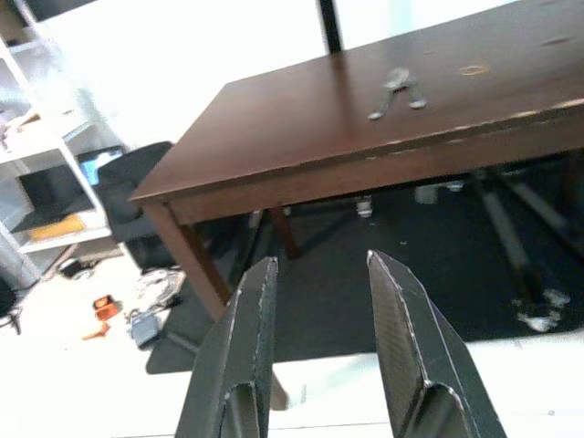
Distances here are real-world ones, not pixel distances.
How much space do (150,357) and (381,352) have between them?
1.181 meters

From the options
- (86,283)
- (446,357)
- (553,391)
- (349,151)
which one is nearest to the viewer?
(446,357)

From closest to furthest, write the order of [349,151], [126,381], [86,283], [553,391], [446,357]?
1. [446,357]
2. [349,151]
3. [553,391]
4. [126,381]
5. [86,283]

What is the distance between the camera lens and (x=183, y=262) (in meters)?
0.625

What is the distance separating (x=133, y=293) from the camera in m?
1.356

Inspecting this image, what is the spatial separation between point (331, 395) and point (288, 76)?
76.8cm

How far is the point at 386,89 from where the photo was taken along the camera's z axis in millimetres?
624

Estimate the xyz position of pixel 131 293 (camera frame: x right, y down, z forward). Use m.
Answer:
(-0.591, 0.274, 1.359)

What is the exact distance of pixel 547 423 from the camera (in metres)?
0.701

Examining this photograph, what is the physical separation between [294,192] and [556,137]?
0.328 metres

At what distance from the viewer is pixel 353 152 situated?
1.574 ft

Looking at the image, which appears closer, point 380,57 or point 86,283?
point 380,57

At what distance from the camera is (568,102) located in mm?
425

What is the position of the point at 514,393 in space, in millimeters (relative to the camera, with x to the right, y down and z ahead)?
(450, 359, 760)

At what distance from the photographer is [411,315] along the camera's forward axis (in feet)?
0.258

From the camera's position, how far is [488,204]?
1064 millimetres

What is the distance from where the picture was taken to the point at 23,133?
1.390 metres

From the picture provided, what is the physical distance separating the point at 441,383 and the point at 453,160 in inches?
17.82

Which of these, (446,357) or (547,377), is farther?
(547,377)

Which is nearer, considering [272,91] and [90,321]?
[272,91]

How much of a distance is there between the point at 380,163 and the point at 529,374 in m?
0.630

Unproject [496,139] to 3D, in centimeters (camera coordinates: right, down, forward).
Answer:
(24.5, -9.5, 44.9)

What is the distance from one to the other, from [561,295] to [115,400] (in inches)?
45.31
